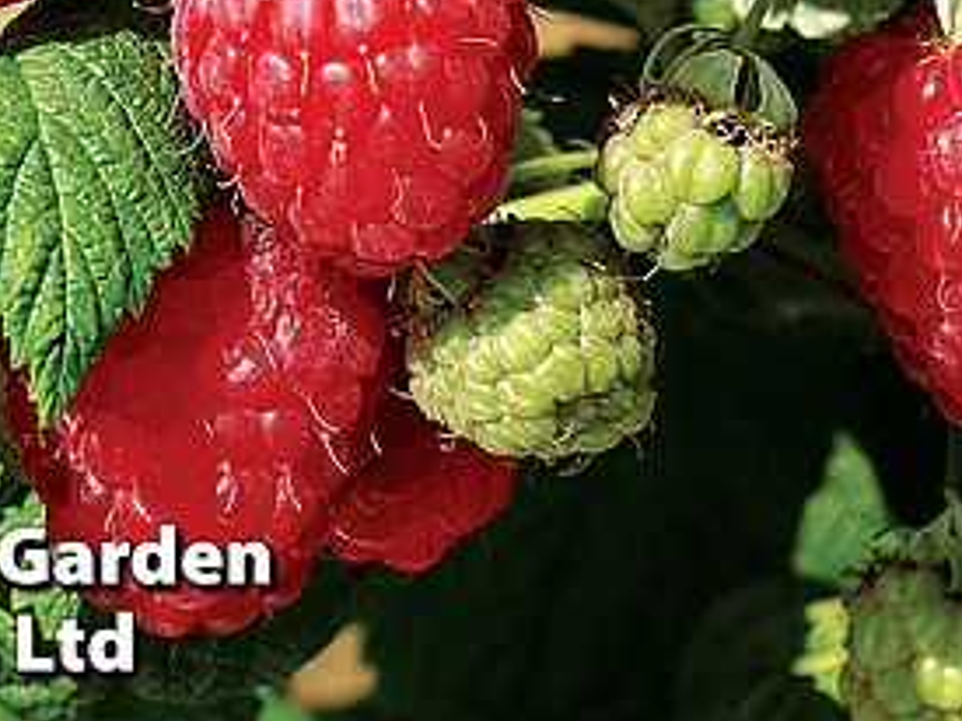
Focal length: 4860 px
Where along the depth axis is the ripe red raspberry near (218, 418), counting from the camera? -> 287 mm
